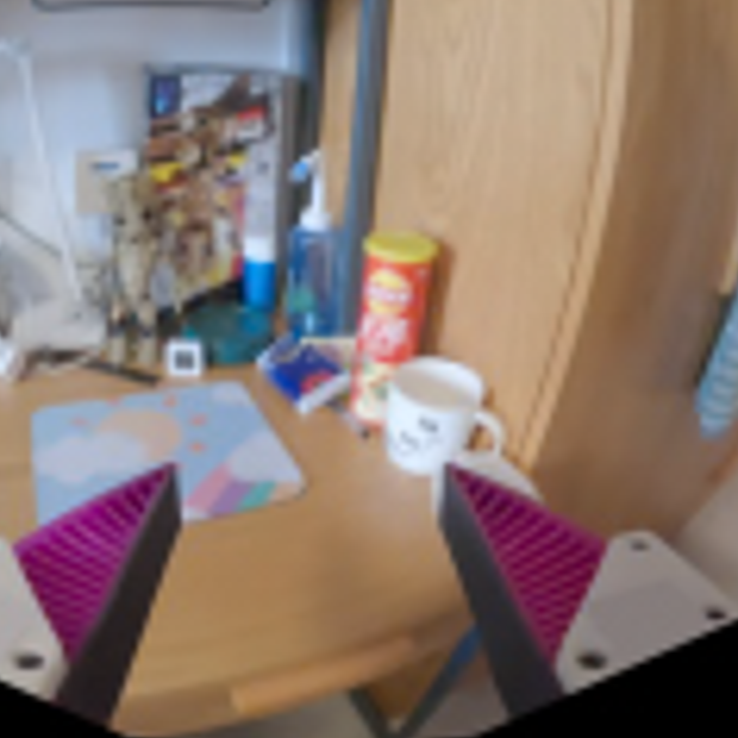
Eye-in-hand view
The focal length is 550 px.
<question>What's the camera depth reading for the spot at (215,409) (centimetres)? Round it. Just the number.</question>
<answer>61</answer>
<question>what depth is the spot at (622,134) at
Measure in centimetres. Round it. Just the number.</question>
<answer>35</answer>
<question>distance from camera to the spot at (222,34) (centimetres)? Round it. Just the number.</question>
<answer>65</answer>
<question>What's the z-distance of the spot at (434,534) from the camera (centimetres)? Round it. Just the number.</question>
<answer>50</answer>
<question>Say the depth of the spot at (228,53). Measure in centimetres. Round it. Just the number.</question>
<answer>67</answer>
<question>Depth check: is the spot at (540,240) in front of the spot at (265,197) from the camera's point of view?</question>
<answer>Yep</answer>
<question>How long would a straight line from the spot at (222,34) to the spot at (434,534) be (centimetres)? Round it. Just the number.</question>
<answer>70</answer>
